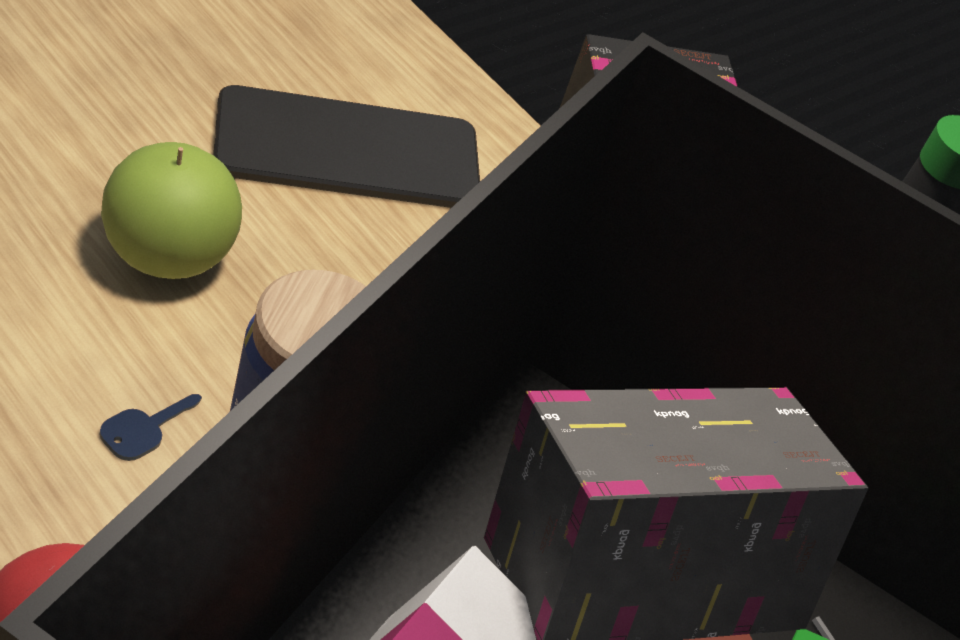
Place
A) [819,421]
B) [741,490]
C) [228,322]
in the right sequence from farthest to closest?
[228,322] → [819,421] → [741,490]

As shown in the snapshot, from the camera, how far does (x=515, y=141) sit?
3.193ft

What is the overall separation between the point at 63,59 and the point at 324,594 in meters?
0.392

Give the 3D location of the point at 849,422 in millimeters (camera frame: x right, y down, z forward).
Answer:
(178, 49, 749)

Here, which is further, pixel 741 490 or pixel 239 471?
pixel 741 490

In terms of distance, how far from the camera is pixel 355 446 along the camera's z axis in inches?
25.01

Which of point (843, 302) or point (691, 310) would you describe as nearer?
point (843, 302)

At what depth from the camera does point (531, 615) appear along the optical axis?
0.595m

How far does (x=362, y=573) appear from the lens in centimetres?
72.8

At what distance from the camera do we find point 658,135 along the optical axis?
715 mm

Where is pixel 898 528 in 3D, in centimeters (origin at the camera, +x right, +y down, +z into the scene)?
(20.8, 10.3, 76.9)

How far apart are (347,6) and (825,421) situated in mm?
451

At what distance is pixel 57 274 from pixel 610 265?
0.945 feet

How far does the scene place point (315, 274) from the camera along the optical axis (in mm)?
666

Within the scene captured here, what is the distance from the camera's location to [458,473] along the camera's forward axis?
2.564 ft

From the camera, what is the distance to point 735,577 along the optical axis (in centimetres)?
60.1

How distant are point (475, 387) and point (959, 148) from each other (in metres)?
0.259
